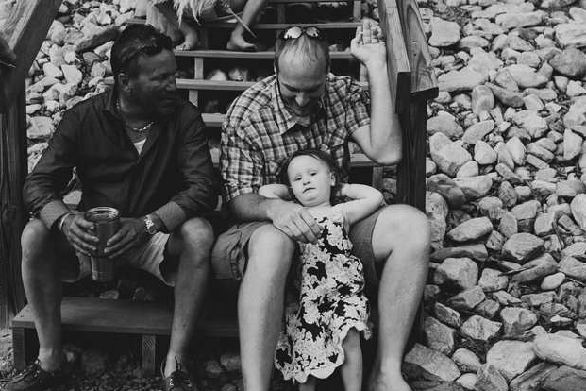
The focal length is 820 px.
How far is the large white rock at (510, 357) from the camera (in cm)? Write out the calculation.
Opposite edges: (486, 357), (536, 357)
True span ≈ 18.7 cm
Apparent span = 536 - 486 = 50 px
Depth = focal length × true span / apparent span = 820 × 18.7 / 50 = 306.7 cm
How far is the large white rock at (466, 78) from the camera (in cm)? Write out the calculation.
Opposite edges: (438, 82), (488, 76)
True span ≈ 31.3 cm
Apparent span = √((488 - 438)² + (82 - 76)²) = 50 px
Depth = focal length × true span / apparent span = 820 × 31.3 / 50 = 513.3 cm
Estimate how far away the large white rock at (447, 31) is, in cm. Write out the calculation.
Opposite edges: (430, 32), (461, 32)
True span ≈ 21.4 cm
Apparent span = 461 - 430 = 31 px
Depth = focal length × true span / apparent span = 820 × 21.4 / 31 = 566.1 cm
